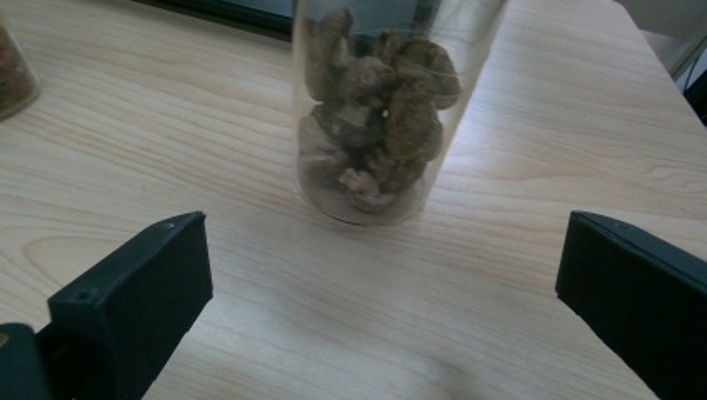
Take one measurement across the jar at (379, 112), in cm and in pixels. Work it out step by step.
Physical size ≈ 6.4 cm
Opposite edges: (294, 112), (462, 112)
Size in pixels = 462 − 294 = 168 px
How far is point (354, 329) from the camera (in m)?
0.123
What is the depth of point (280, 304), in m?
0.126
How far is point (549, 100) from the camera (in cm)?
23.8
